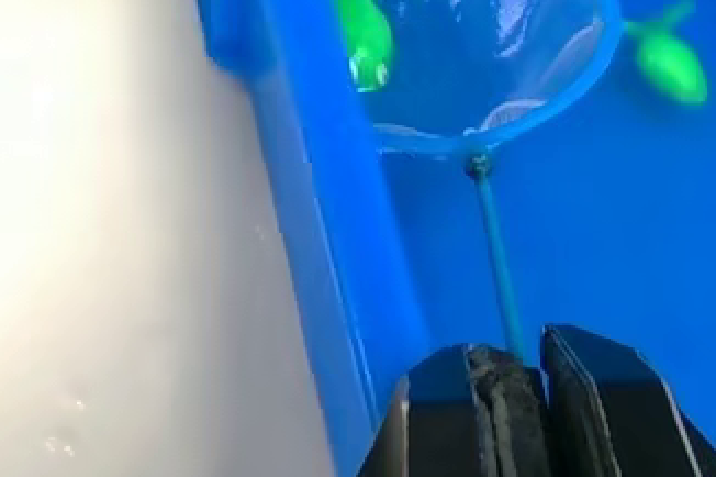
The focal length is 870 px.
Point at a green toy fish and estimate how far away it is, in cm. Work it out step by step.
Pixel: (664, 58)
Edge pixels: (634, 62), (695, 52)
Size in the image = √((695 - 634)² + (62 - 52)²) = 62 px
Physical size ≈ 1.7 cm
Depth = focal length · physical size / size in the image = 870 · 1.7 / 62 = 23.9 cm
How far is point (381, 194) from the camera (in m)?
0.12
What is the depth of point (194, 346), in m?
0.18
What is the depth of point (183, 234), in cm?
19.8
